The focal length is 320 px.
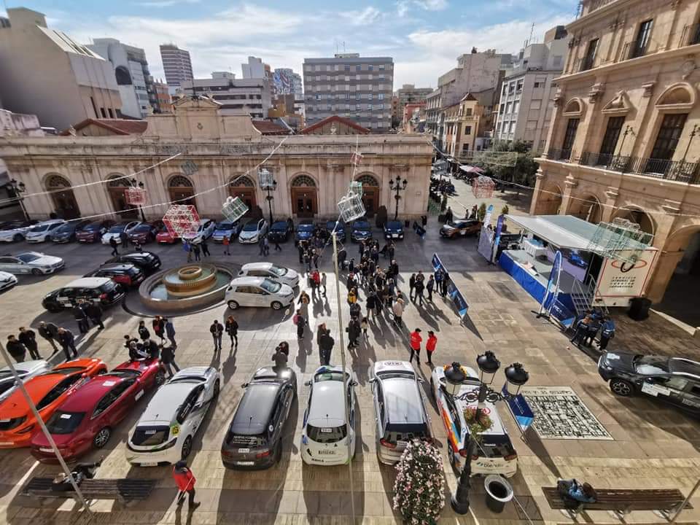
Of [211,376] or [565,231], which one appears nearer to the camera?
[211,376]

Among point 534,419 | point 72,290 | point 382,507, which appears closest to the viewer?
point 382,507

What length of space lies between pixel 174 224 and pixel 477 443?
16657 millimetres

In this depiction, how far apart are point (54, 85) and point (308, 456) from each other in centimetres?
5242

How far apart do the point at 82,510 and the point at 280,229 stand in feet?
60.8

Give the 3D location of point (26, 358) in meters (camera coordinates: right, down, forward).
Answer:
(-12.78, 3.79, 12.72)

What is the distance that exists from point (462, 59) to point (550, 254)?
201 ft

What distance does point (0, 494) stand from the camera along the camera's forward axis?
307 inches

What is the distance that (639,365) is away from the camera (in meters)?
10.4

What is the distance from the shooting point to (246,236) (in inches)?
923

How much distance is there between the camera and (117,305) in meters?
15.9

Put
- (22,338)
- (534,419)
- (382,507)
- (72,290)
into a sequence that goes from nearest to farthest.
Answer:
(382,507), (534,419), (22,338), (72,290)

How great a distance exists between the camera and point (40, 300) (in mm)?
16469

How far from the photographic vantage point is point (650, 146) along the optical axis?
15617mm

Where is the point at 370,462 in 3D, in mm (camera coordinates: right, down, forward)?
(521, 5204, 8367)

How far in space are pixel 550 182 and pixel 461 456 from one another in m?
21.3

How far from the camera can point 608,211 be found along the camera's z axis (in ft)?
57.2

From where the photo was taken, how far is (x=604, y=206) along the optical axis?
17.7 m

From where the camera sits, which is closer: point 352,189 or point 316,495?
point 316,495

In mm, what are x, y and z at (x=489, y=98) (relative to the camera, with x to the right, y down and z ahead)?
(25343, -29842, 58406)

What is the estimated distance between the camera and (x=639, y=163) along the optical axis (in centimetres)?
1598

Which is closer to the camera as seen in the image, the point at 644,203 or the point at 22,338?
the point at 22,338

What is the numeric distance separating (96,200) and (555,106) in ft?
120
